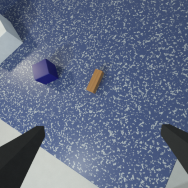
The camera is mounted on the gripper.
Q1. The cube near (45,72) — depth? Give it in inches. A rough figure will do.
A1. about 15 inches

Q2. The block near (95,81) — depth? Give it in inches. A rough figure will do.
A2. about 14 inches

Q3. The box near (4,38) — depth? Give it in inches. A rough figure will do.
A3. about 18 inches

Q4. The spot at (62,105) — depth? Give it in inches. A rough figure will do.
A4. about 16 inches

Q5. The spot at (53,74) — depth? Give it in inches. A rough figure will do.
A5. about 16 inches

